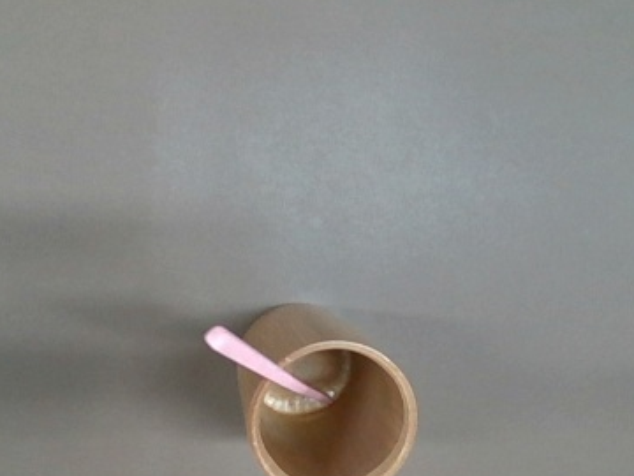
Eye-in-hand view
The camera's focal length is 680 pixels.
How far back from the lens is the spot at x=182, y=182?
Close to 419 mm.

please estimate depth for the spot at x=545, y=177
It's 453 mm away.

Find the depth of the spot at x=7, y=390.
Looks like 410 mm.

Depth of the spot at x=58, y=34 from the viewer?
About 403 mm from the camera.

